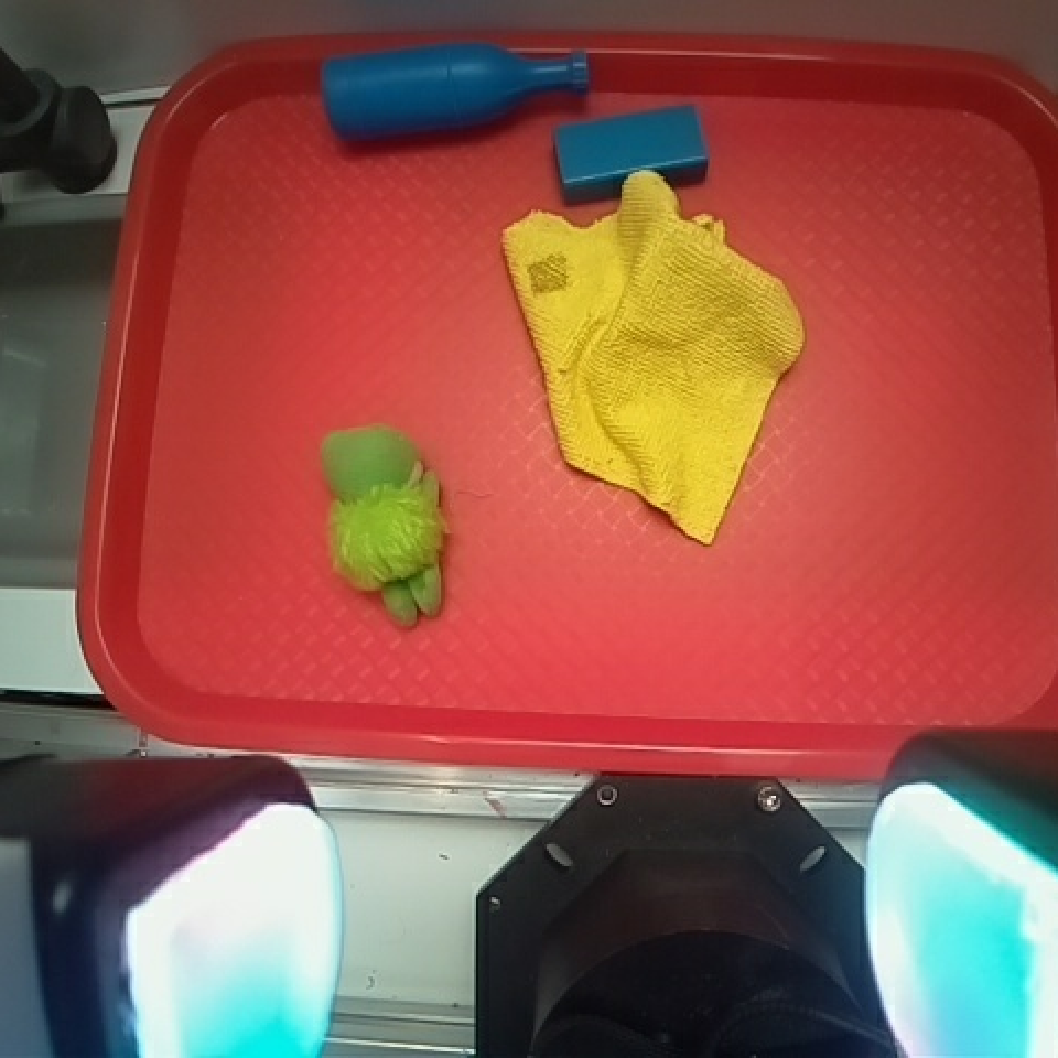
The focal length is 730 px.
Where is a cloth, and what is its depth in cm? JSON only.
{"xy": [664, 336], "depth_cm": 27.9}
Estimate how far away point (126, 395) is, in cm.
29.4
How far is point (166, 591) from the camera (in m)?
0.297
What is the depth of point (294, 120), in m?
0.317
